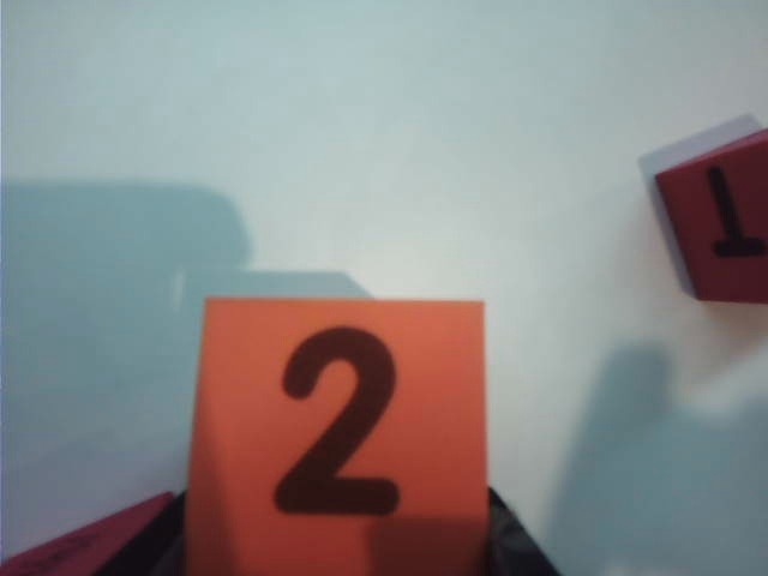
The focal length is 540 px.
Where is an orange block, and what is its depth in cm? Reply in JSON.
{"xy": [337, 465], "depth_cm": 9.2}
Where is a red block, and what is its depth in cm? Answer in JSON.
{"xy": [715, 192], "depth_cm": 17.6}
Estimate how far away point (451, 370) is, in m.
0.096
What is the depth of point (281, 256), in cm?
17.9
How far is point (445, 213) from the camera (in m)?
0.188
